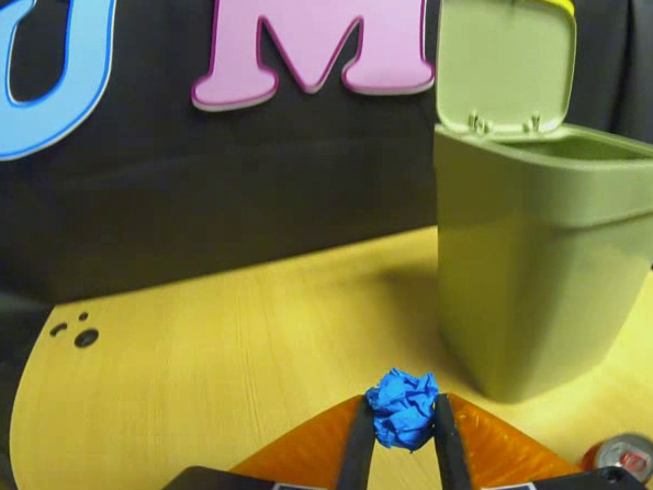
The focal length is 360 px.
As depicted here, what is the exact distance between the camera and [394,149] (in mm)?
530

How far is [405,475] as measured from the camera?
0.247 meters

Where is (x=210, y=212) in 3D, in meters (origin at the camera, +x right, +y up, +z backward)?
(-0.182, 0.055, -0.521)

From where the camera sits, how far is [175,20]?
337mm

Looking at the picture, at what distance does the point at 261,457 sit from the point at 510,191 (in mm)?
225

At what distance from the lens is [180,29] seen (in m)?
0.347

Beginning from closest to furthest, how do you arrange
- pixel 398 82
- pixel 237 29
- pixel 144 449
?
pixel 144 449
pixel 237 29
pixel 398 82

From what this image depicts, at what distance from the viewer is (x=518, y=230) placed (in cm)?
21.7

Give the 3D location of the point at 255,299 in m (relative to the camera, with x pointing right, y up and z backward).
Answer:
(-0.113, -0.095, -0.536)

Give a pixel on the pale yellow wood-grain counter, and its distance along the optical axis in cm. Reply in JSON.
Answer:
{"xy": [191, 377], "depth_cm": 39.6}

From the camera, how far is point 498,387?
0.293 meters

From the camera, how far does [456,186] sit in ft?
0.975

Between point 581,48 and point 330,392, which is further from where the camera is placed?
point 581,48

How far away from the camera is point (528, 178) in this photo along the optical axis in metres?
0.193

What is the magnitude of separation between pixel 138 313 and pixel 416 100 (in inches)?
23.38

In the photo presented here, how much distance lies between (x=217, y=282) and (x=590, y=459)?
1.899ft

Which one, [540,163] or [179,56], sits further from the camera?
[179,56]

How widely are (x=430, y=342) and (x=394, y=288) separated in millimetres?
132
